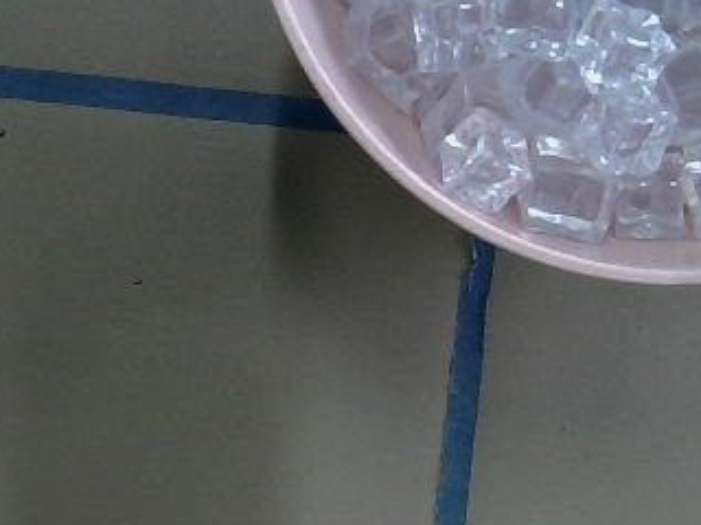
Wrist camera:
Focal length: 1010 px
Estimate how far from the lens pixel (193,508) is.
1: 13.1 in
2: 4.7 in
3: 7.9 in
-> 1
Which is more close to camera, pixel (312,342) or pixel (590,57)?
1: pixel (590,57)
2: pixel (312,342)
-> 1
What's the range from the camera to pixel (662,281)?
1: 18.7 in
2: 9.2 in
3: 4.5 in
-> 2
What's the depth of pixel (231,187) in this frame?
1: 3.0 in
2: 5.0 in
3: 13.3 in
4: 8.1 in
-> 3
I'd like the distance from the camera to pixel (645,445).
1: 12.9 in
2: 8.4 in
-> 1
